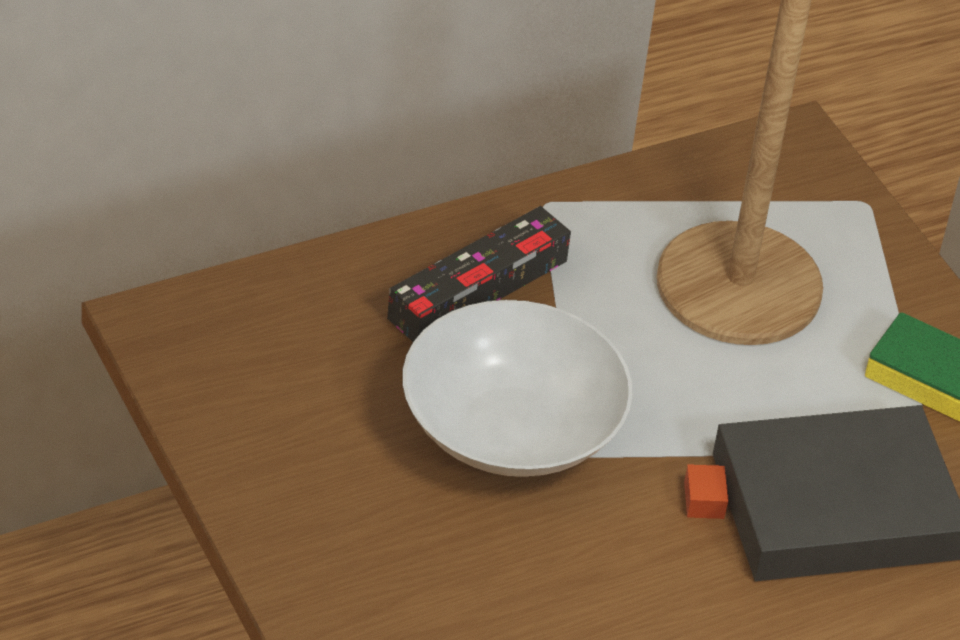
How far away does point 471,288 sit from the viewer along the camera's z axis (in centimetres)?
258.0

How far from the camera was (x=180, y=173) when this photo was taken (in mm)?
2981

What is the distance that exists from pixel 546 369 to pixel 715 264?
0.663ft

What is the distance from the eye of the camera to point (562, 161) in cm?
322.7

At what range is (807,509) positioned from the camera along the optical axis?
2.432 meters

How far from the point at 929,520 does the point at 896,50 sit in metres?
1.574

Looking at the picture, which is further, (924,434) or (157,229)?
(157,229)

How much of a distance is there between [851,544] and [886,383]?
0.705ft

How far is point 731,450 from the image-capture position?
8.105 feet

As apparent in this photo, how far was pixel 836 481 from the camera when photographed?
245.6cm

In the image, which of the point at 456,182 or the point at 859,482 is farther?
the point at 456,182

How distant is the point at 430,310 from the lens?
2556 mm

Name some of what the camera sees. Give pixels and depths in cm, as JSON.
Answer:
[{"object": "box", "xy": [839, 492], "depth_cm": 244.8}]

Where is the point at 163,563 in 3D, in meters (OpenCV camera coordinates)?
(-0.335, 0.257, 3.226)

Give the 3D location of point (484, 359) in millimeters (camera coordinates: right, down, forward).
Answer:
(4, 33, 2552)

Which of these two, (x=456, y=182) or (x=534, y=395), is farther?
(x=456, y=182)

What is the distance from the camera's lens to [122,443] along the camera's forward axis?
10.569 feet

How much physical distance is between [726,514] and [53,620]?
953 mm
